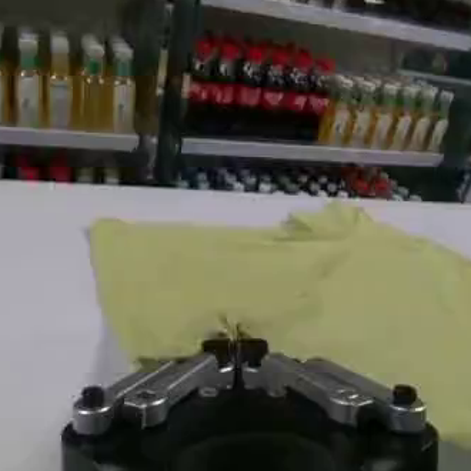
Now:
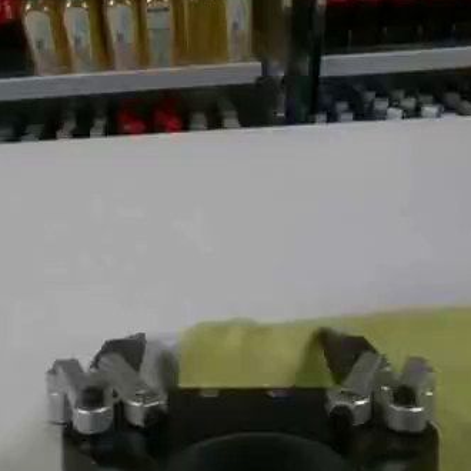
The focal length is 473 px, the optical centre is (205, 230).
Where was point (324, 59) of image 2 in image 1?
[185, 140]
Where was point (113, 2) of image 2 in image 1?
[23, 74]
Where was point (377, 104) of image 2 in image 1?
[227, 178]
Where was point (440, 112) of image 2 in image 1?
[272, 189]
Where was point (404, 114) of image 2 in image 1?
[247, 188]
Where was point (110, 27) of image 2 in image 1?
[18, 93]
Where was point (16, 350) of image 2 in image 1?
out of view
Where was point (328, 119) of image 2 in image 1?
[190, 185]
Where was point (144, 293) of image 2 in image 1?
[42, 268]
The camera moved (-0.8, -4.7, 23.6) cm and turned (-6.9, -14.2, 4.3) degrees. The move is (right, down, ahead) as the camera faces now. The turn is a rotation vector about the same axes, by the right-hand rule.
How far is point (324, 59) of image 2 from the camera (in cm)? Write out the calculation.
Match in image 1: (185, 140)
Lens distortion: small
With the camera's turn undone = (185, 140) rotated by (6.9, 14.2, -4.3) degrees = (296, 74)
Disparity in x = 296 − 324 = -28 px
Pixels from centre = 296 − 205 = 91 px
Depth = (focal length × move right − pixels from centre × move ahead) / disparity = (473 × (-0.8) − 91 × 23.6) / (-28) = (-378.4 − 2147.6) / (-28) = -2526 / (-28) = 90.2 cm
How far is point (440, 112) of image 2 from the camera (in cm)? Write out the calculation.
Match in image 1: (272, 189)
Lens distortion: small
With the camera's turn undone = (272, 189) rotated by (6.9, 14.2, -4.3) degrees = (395, 115)
Disparity in x = 395 − 440 = -45 px
Pixels from centre = 395 − 205 = 190 px
Depth = (focal length × move right − pixels from centre × move ahead) / disparity = (473 × (-0.8) − 190 × 23.6) / (-45) = (-378.4 − 4484) / (-45) = -4862.4 / (-45) = 108.1 cm
